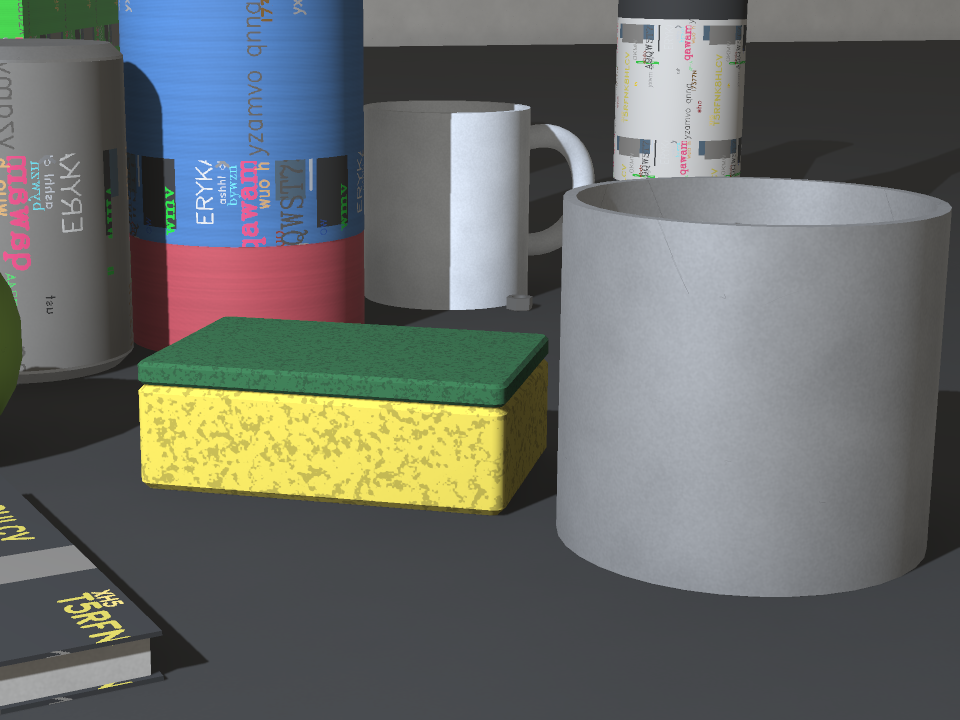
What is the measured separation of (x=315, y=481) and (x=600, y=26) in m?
3.021

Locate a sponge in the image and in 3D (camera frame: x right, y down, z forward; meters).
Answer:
[346, 413], at (-0.034, 0.014, 0.426)

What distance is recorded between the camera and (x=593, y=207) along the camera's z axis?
1.246 ft

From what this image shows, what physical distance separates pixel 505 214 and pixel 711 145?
5.22 inches

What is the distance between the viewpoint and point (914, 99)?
6.268 ft

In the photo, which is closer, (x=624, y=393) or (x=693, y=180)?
(x=624, y=393)

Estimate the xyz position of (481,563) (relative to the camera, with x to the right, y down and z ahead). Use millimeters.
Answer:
(0, 47, 391)

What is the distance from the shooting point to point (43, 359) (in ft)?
1.811

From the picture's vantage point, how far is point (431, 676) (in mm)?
328

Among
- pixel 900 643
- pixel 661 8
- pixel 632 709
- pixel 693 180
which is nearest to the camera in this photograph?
pixel 632 709

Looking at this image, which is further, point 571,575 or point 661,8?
point 661,8

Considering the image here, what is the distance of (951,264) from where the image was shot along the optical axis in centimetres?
80.8

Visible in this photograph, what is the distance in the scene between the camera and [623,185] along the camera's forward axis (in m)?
0.427

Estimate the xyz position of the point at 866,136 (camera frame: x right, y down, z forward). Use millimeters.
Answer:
(336, -194, 1457)

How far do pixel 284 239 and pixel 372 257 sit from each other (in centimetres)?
11.1

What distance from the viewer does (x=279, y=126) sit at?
0.580 metres

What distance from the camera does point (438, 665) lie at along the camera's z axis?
0.333 m

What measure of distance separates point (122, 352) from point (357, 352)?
156 mm
